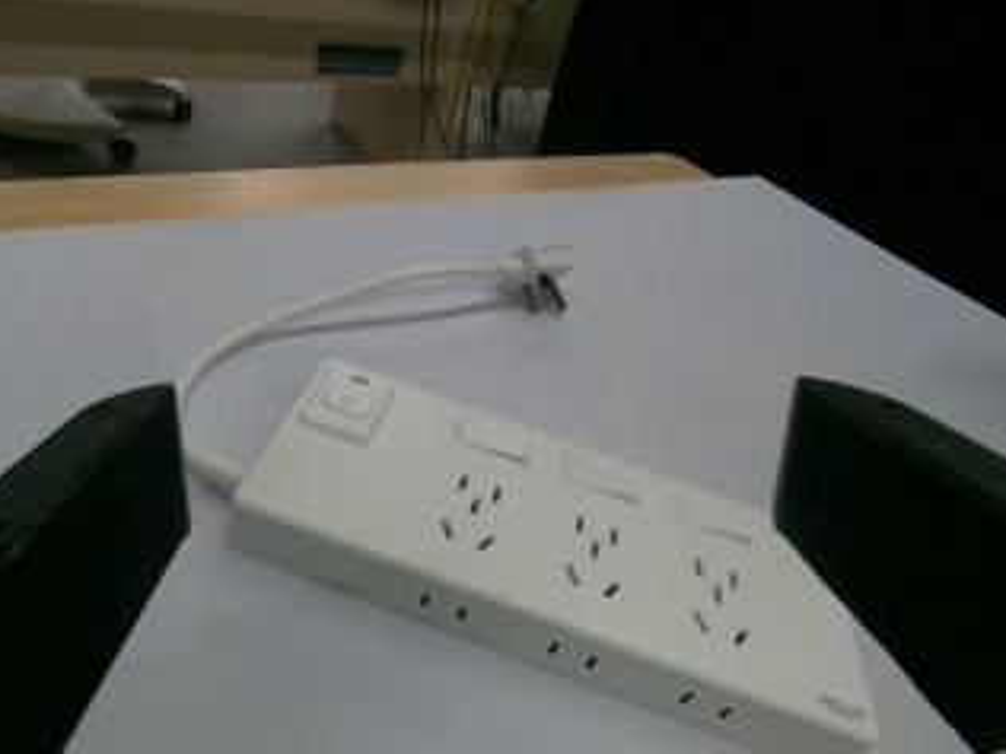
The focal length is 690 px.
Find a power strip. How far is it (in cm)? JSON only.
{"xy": [561, 555], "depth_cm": 23.4}
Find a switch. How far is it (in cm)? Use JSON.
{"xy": [348, 405], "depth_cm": 26.5}
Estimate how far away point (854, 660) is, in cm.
22.7
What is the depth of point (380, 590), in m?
0.228
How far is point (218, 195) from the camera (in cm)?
45.5
